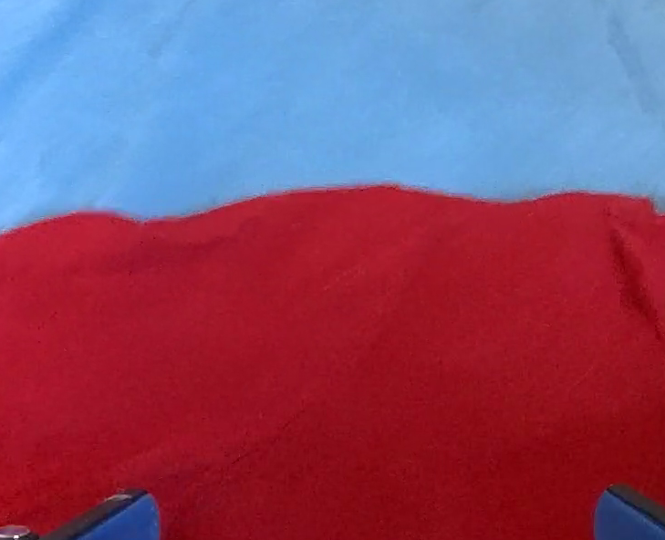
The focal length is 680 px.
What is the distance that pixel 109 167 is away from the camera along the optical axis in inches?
11.14

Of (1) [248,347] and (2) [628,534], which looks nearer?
(2) [628,534]

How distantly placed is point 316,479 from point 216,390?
4.4cm

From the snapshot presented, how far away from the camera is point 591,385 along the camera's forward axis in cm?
22.7

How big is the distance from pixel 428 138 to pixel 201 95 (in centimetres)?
11.7

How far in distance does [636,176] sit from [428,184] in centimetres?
12.6

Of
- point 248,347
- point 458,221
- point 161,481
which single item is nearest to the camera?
point 161,481

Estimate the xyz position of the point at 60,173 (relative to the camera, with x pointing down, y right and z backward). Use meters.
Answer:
(-0.043, -0.120, -0.277)

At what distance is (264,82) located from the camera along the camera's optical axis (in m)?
0.344

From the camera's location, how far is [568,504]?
192 millimetres

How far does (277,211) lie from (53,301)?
97 mm

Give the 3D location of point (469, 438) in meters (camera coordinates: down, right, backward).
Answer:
(0.054, 0.043, -0.206)

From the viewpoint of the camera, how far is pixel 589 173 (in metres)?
0.328

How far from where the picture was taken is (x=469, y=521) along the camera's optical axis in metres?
0.185

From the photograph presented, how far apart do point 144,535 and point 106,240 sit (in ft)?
0.480

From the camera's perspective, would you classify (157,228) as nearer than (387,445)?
No

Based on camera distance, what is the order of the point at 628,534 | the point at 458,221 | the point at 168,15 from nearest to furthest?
the point at 628,534
the point at 458,221
the point at 168,15

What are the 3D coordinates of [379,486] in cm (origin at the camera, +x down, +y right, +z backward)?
(6.4, 1.4, -19.1)

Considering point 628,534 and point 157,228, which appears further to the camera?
point 157,228

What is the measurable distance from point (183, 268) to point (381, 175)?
10.5cm

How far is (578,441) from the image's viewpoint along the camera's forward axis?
0.209m

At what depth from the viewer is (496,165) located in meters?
0.320

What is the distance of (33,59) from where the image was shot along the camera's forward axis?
0.338 metres
